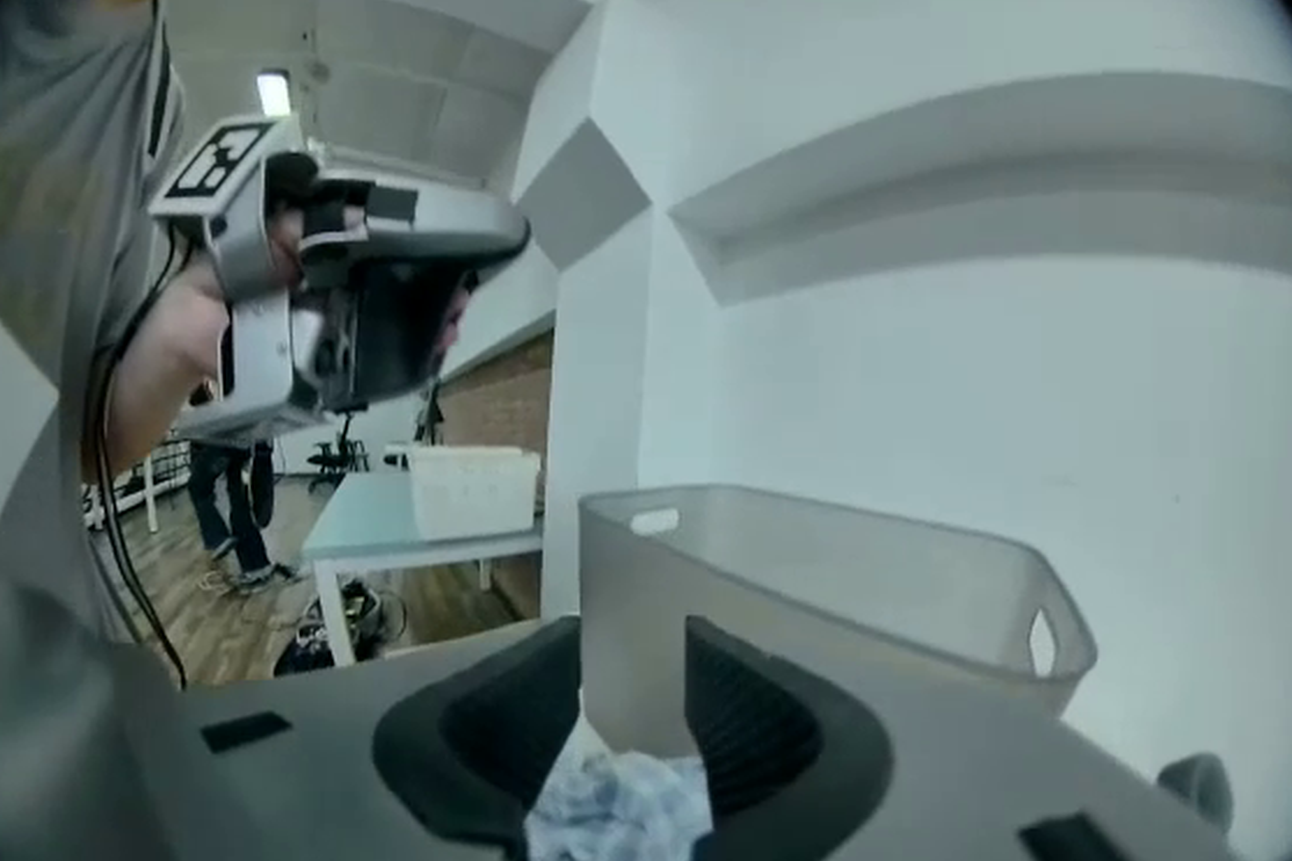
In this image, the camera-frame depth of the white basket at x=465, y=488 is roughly 0.83 m.
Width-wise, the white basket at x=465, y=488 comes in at 0.31 m.
